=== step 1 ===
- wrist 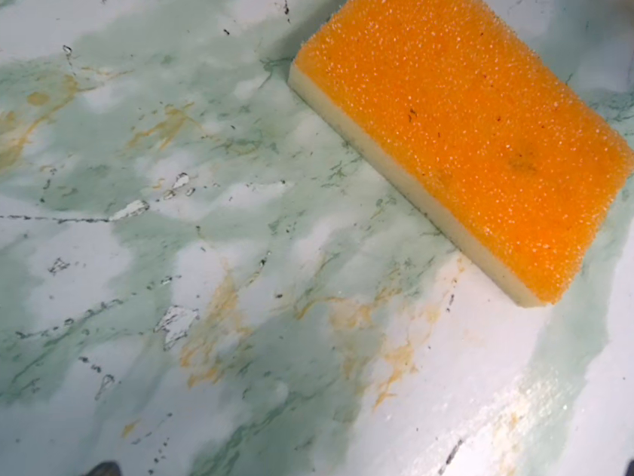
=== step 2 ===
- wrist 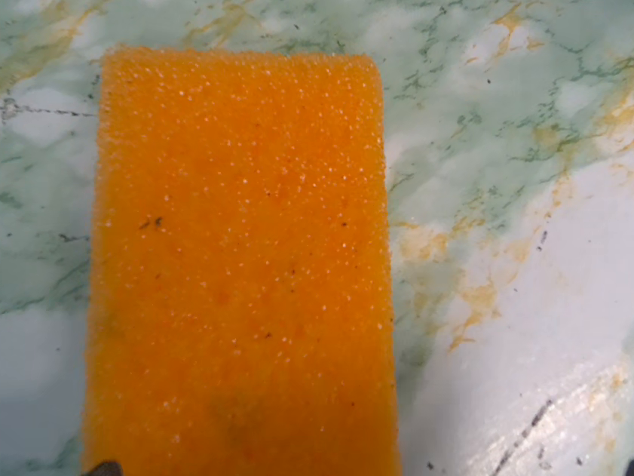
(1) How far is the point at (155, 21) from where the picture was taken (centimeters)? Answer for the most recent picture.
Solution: It's 14.7cm away.
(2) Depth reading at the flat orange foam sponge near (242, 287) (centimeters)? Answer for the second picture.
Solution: About 12.3cm.
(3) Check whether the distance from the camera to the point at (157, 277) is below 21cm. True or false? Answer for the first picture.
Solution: True.
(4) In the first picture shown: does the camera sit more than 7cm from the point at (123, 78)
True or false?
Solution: True.
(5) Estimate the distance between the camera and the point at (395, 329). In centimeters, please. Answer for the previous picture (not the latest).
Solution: About 17.3cm from the camera.
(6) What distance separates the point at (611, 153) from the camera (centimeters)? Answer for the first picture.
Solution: About 17.7cm from the camera.
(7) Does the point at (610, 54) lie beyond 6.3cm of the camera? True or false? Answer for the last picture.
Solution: True.
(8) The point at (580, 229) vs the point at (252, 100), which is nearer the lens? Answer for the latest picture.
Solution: The point at (252, 100) is closest.
